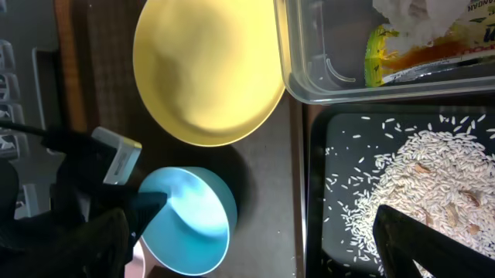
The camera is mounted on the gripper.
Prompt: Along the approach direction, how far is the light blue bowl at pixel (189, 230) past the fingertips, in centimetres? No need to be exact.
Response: Roughly 16 centimetres

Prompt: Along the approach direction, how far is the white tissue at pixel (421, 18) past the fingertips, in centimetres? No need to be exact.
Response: Roughly 11 centimetres

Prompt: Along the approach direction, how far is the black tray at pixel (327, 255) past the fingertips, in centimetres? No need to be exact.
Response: Roughly 11 centimetres

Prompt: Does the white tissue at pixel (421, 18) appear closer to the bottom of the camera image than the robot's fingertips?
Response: No

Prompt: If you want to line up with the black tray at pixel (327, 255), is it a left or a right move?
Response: Right

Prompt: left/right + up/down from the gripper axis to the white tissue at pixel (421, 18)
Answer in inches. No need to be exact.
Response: Right 4 inches, up 3 inches

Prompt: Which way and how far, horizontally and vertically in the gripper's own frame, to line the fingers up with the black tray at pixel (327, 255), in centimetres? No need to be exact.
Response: Right 8 centimetres, down 14 centimetres

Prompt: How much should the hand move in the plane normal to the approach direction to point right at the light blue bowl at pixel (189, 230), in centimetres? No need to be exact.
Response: Left 7 centimetres, down 16 centimetres

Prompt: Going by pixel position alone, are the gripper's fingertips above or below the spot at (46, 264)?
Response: Above

